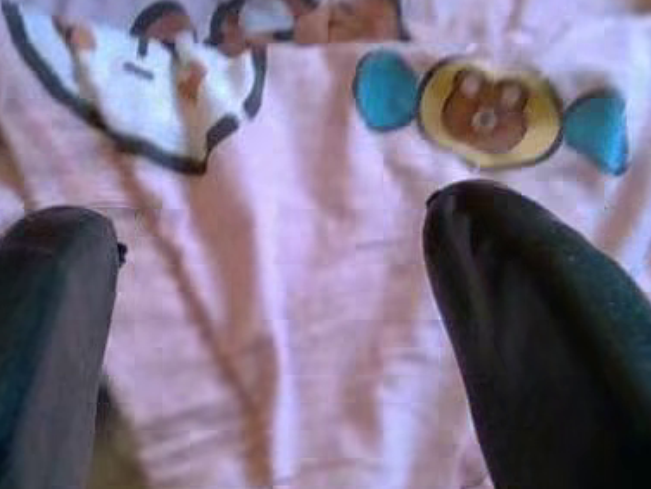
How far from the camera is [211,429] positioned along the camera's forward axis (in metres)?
0.226

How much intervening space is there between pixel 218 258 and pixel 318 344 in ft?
0.156

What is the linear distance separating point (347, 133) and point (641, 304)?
218mm

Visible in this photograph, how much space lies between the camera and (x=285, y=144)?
0.271 m

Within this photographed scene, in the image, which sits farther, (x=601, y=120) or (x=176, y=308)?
(x=601, y=120)

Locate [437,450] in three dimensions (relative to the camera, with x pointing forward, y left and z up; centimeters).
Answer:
(23.0, -3.8, -6.9)

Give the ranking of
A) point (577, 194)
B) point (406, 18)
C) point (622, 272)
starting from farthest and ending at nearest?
point (406, 18), point (577, 194), point (622, 272)

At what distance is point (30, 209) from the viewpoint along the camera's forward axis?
0.242 metres

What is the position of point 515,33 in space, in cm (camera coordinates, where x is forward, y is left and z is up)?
(33.3, -8.8, 9.8)

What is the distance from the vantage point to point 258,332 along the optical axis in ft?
0.773

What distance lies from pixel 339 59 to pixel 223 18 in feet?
0.276

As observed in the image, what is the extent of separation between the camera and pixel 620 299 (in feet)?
0.221

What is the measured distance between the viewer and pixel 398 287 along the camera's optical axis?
25.1cm

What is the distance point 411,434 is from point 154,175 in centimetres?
13.1

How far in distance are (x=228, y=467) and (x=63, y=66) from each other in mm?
160

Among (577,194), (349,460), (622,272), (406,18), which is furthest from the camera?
(406,18)

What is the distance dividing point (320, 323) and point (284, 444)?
0.044 metres

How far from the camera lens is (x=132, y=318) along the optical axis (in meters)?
0.235

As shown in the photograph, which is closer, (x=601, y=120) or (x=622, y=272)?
(x=622, y=272)

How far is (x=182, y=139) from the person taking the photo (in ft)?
0.862

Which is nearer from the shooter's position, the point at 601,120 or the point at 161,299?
the point at 161,299

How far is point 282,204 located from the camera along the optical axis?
25.8 centimetres

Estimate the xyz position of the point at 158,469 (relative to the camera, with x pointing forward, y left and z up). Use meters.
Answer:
(0.222, 0.055, -0.075)
